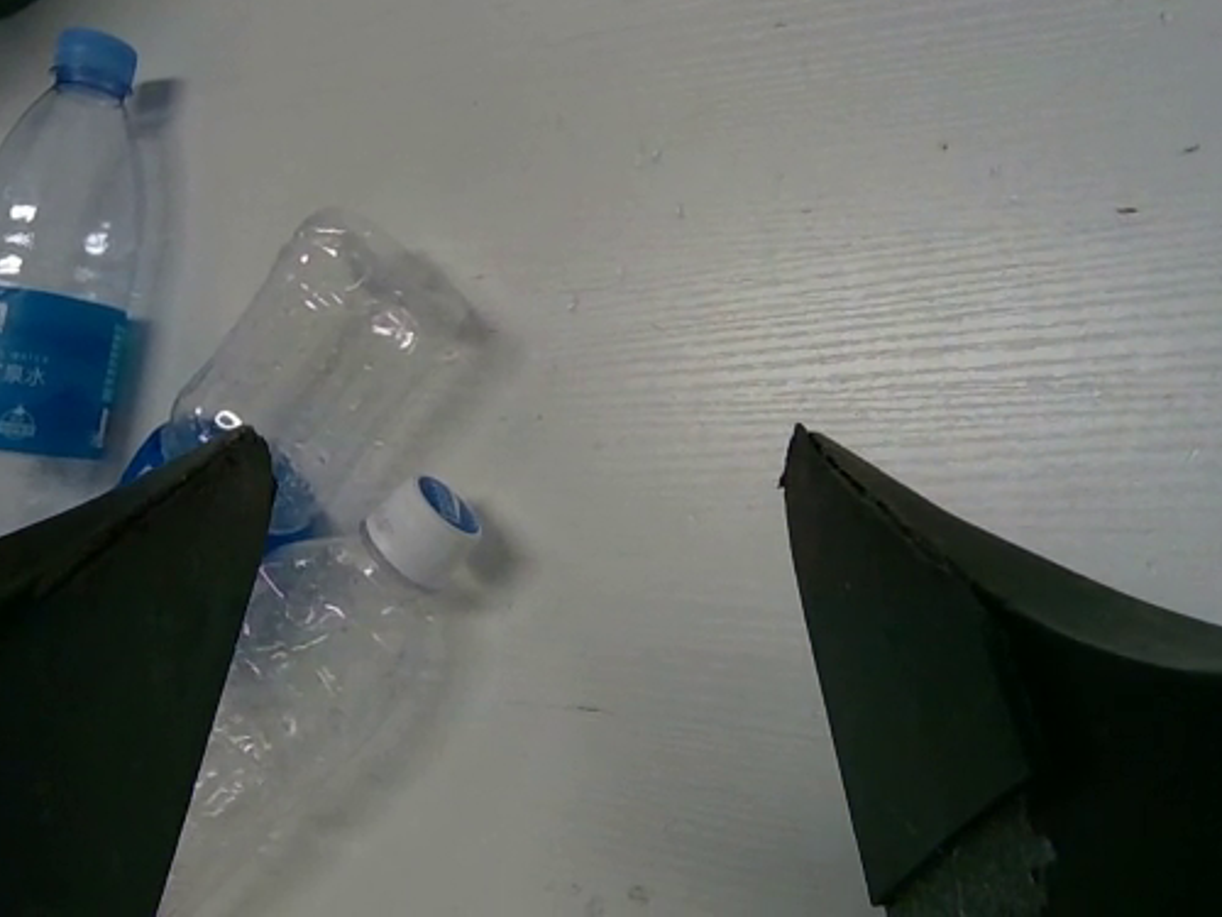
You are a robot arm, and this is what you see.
### How far are the white cap @ column 424, row 526 and the labelled bottle @ column 37, row 331 from each other, in cm? No need to be exact.
19 cm

### Measure the width of the white cap from the image. (in cm) No need to be exact.
3 cm

### Hey, which is nearer the camera, the labelled bottle @ column 37, row 331 or the white cap?
the white cap

